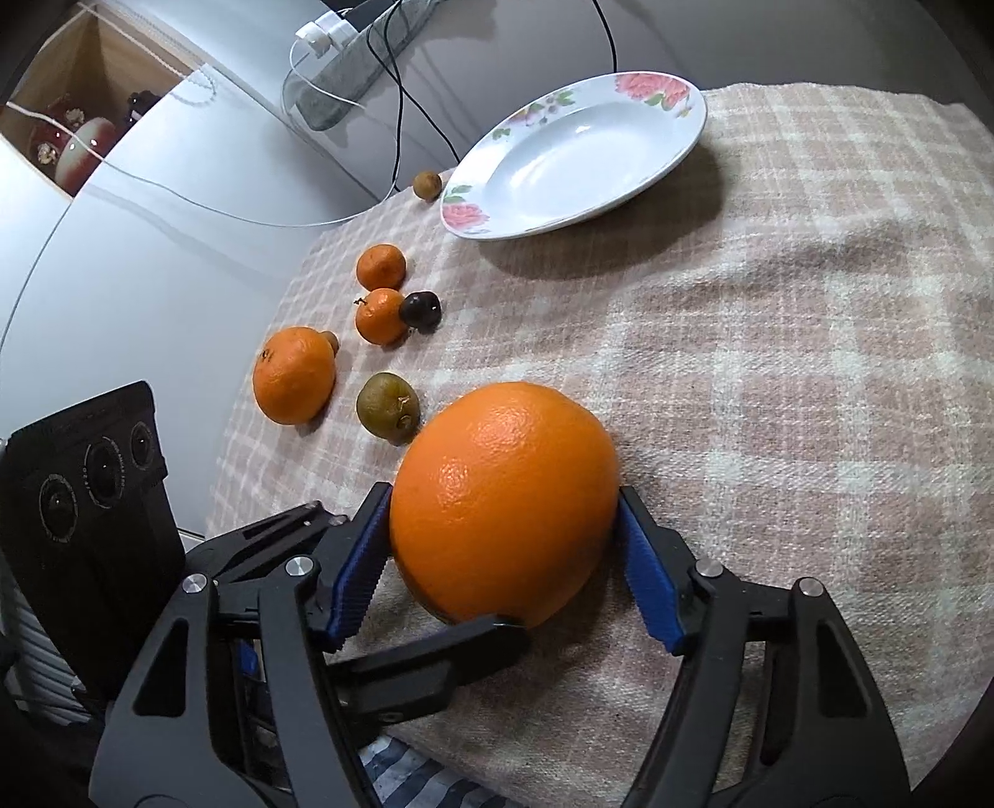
Seen from the camera, the bare plate at (652, 143) lies at a depth of 17.4 centimeters.
The true width of the dark fruit at (421, 307) is 2.6 centimeters.
From where the picture was taken, the dark fruit at (421, 307) is about 22.0 centimeters away.
The vector from the dark fruit at (421, 307) to the kiwi at (387, 408) has a length of 6.9 centimeters.
